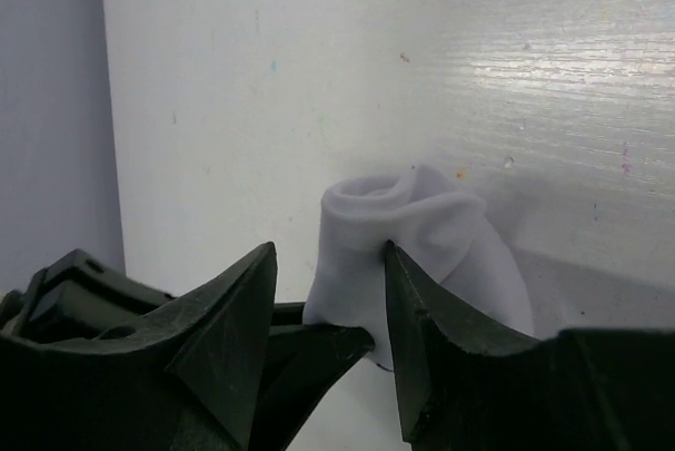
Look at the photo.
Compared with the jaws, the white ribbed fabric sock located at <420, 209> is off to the right.
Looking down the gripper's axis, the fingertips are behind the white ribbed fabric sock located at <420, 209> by 0.011 m.
